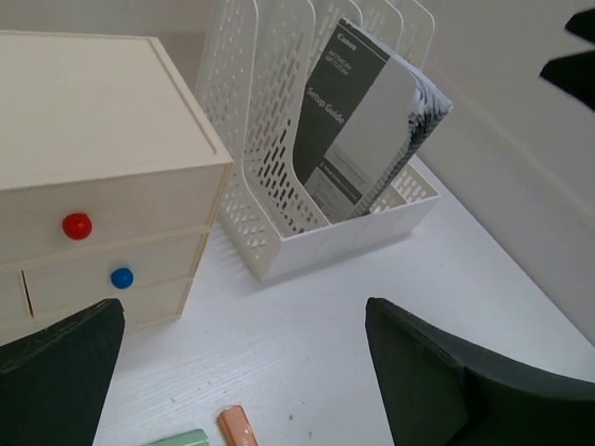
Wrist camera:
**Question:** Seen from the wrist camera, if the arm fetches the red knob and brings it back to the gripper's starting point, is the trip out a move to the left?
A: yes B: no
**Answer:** A: yes

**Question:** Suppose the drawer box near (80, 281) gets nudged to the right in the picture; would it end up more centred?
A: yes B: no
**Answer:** A: yes

